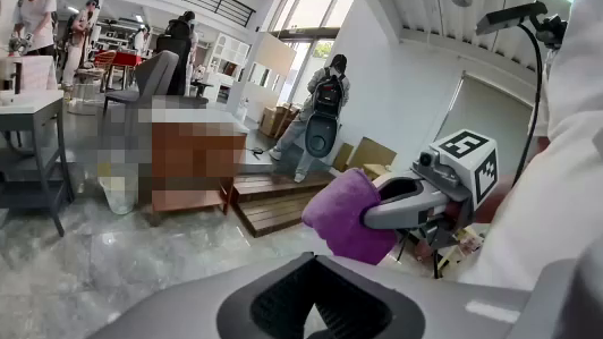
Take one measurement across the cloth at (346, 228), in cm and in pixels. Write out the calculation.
Real size ≈ 8.6 cm
Opposite edges: (329, 246), (380, 196)
Size in pixels = √((380 - 329)² + (246 - 196)²) = 71 px
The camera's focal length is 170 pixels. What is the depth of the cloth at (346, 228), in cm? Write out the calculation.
Distance = focal length · real size / size in pixels = 170 · 8.6 / 71 = 20.6 cm
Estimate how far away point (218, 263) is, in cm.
105.2
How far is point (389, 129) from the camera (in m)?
2.683
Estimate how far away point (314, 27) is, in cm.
389.6
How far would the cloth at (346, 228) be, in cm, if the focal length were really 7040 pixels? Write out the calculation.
Distance = focal length · real size / size in pixels = 7040 · 8.6 / 71 = 852.7 cm
